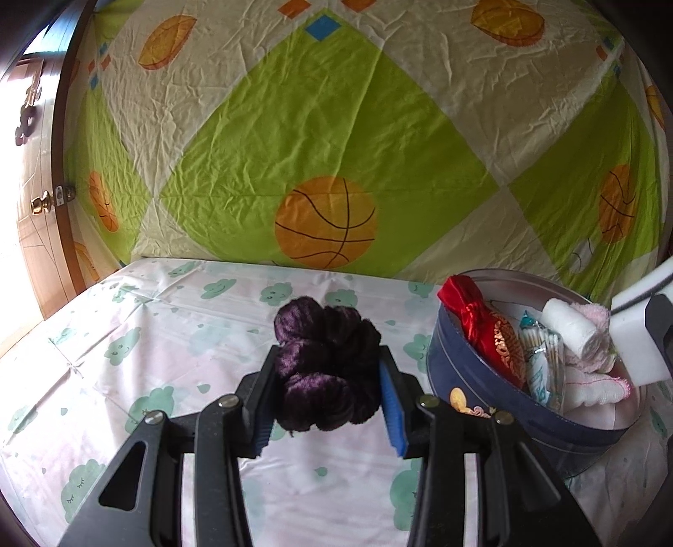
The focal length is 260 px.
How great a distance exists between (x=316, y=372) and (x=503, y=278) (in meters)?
0.319

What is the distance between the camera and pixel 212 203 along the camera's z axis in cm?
36.6

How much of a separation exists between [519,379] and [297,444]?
0.170 metres

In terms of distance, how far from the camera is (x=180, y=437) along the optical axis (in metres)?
0.063

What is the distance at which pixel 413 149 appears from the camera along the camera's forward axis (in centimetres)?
27.8

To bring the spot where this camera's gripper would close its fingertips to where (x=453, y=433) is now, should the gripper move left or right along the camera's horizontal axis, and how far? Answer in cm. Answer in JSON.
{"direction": "right", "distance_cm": 3.7}

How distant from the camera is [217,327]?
28.2 cm

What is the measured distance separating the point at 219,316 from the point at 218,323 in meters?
0.016

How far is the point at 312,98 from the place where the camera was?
0.265 metres

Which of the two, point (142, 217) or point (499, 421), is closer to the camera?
point (499, 421)

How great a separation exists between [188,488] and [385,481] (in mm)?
136

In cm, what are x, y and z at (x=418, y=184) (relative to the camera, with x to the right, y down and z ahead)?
(11.7, -13.5, 30.3)

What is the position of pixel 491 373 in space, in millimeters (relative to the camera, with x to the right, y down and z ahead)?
(103, 55, 133)

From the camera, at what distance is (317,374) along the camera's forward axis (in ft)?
0.308

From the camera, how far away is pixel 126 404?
6.42 inches

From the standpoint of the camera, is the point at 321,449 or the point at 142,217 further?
the point at 142,217

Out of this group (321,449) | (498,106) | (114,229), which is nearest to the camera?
(321,449)

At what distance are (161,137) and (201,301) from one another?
297mm

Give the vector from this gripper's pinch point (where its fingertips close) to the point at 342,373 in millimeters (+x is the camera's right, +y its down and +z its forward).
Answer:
(6, 1, -27)

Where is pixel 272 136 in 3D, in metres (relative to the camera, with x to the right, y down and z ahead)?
(-0.076, -0.203, 0.298)

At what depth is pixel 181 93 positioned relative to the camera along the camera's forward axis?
0.274 meters

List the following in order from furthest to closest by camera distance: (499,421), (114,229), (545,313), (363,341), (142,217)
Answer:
(114,229)
(142,217)
(545,313)
(363,341)
(499,421)

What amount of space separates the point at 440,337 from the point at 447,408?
0.140 m

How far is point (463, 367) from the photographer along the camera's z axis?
0.160m

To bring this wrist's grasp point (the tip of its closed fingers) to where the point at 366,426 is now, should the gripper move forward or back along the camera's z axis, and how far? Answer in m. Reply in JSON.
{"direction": "forward", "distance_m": 0.046}

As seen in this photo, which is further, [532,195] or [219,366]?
[532,195]

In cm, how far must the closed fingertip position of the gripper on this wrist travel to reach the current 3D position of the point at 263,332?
16.6
